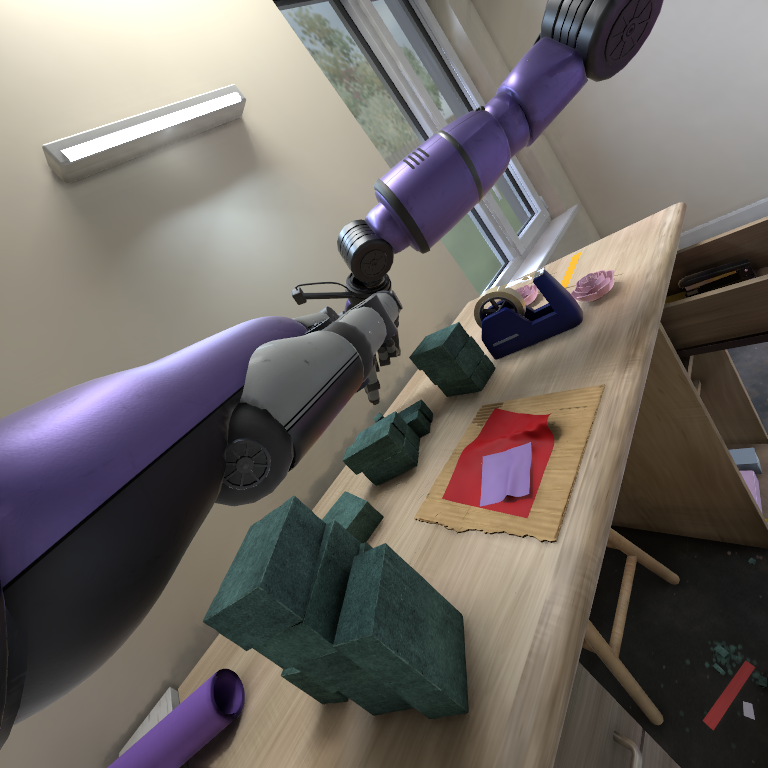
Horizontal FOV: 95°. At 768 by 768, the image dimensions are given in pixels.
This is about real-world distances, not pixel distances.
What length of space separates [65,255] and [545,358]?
951mm

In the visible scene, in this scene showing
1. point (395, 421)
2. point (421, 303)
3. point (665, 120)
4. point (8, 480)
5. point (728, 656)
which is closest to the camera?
point (8, 480)

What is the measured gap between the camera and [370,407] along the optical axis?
102.4cm

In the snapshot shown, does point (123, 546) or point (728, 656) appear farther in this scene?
point (728, 656)

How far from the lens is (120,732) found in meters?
0.621

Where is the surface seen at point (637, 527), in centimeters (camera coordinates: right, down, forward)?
(75.3, 42.6, 103.7)

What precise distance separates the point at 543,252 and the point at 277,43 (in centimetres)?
131.7

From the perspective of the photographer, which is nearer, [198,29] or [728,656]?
[728,656]

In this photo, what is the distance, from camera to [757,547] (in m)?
0.838

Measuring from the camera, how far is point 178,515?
0.091 metres

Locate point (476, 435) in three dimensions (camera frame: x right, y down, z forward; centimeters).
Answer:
(15.9, 8.9, 60.1)

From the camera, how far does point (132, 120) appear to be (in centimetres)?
74.2

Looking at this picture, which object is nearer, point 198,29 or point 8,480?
point 8,480

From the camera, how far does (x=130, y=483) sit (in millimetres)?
81

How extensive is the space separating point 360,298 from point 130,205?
1.878 ft

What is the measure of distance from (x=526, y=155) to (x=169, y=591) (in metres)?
2.353

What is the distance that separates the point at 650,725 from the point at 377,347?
3.525 feet

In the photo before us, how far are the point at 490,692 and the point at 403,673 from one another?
85 mm

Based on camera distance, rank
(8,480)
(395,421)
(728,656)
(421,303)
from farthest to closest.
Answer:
(421,303) → (728,656) → (395,421) → (8,480)

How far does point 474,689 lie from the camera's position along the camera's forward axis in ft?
1.029

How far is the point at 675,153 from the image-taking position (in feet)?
5.676

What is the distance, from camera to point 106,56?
790 millimetres

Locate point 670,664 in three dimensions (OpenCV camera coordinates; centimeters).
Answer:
(64.6, 63.3, 78.7)
